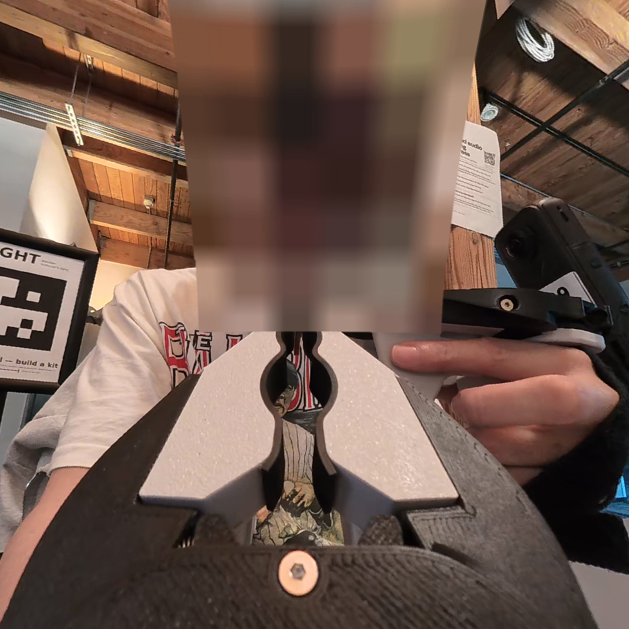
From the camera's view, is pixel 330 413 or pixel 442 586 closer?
pixel 442 586

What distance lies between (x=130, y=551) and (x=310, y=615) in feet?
0.10

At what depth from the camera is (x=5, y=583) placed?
0.17 meters

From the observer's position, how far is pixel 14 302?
0.62 meters

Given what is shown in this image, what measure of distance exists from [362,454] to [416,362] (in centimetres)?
10.4

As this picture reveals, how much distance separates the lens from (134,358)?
340 mm

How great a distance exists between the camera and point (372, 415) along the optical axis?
0.08 metres

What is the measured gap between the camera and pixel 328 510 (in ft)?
0.24

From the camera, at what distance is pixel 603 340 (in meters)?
0.17

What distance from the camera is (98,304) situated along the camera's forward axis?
4258 millimetres

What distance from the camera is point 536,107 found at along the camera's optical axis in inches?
117.27

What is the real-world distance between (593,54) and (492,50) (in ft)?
1.97

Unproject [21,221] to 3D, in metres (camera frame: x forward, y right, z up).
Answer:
(2.276, -2.045, 0.621)

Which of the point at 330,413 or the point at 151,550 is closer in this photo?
the point at 151,550

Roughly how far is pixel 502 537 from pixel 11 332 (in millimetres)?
829

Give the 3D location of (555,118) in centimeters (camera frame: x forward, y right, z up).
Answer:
(258.6, 169.5, 135.3)

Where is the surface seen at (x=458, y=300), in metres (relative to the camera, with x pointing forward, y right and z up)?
(0.166, 0.069, 0.004)

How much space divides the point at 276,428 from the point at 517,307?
0.14 metres

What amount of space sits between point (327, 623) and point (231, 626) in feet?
0.04

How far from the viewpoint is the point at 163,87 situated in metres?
2.75
